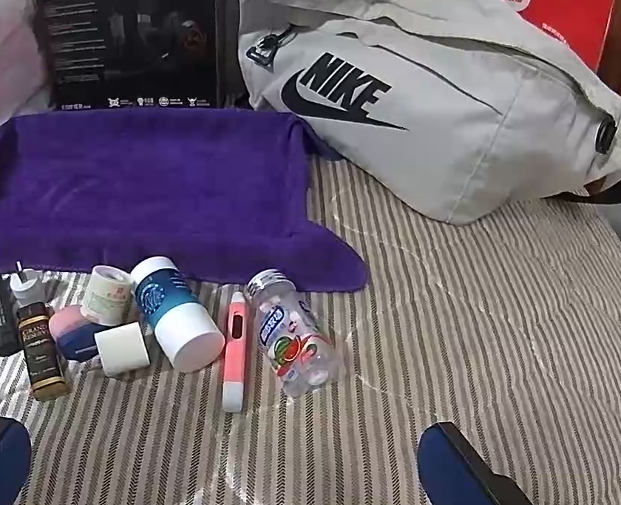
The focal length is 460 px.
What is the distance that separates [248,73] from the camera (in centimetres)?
48.2

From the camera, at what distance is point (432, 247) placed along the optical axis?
38.6 centimetres

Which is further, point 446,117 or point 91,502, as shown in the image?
point 446,117

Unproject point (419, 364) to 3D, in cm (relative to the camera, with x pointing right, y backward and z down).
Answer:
(7.5, -29.3, 7.3)

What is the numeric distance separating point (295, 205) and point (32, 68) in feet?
1.236

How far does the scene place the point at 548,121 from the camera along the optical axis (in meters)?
0.318

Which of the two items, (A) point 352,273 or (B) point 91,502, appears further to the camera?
(A) point 352,273

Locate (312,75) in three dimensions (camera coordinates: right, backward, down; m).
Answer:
(0.007, -0.419, -0.171)

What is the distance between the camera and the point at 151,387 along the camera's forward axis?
0.255 m

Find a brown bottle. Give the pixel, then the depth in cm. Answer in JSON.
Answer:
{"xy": [43, 352], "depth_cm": 25.0}

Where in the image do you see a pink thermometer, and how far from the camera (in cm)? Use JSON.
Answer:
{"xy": [236, 352], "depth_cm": 26.6}

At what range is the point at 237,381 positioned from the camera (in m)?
0.251

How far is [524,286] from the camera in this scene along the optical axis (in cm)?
36.3

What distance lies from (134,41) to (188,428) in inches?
16.57

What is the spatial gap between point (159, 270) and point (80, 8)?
0.352 metres

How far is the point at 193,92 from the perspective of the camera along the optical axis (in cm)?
50.1

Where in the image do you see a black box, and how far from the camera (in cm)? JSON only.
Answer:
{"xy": [135, 18], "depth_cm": 42.9}

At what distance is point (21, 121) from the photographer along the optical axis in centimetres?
42.7

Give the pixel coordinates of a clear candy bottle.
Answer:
[289, 339]

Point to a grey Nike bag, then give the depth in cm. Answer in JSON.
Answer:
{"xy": [429, 92], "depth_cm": 35.5}

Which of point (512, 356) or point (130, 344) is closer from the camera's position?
point (130, 344)

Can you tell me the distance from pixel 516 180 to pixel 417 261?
0.119 meters

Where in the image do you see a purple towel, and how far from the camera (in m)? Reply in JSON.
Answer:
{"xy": [135, 188], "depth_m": 0.391}
